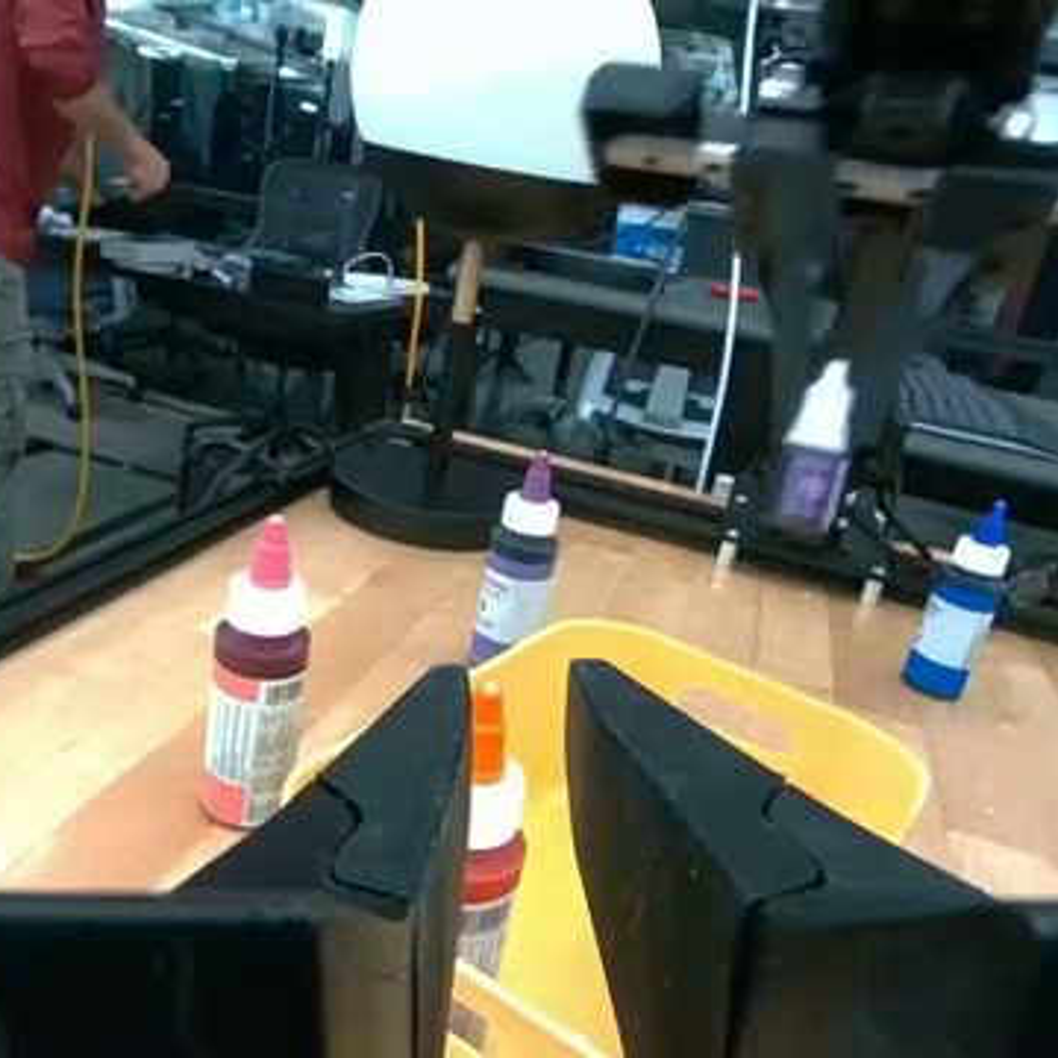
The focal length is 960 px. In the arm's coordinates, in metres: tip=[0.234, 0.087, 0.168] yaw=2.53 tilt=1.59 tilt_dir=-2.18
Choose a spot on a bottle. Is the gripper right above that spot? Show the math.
Bottle: pixel (824, 445)
Spot straight below the gripper: below the picture
Offset right in the picture ≈ 0.101 m
Offset up in the picture ≈ 0.170 m
Picture right, in the arm's axes = (cos(yaw), sin(yaw)) = (cos(2.53), sin(2.53)) = (-0.819, 0.574)
Picture up, in the arm's axes = (-sin(yaw), cos(yaw)) = (-0.574, -0.819)
Move = offset right × picture right + offset up × picture up = 0.101 × (-0.819, 0.574) + 0.170 × (-0.574, -0.819) = (-0.180, -0.081) m
Target = tip + move = (0.234, 0.087) + (-0.180, -0.081) = (0.054, 0.006) m
Length of the move = √((-0.180)² + (-0.081)²) = 0.197 m
Lined up (within 0.02 m)? 0.197 ≥ 0.02, so no
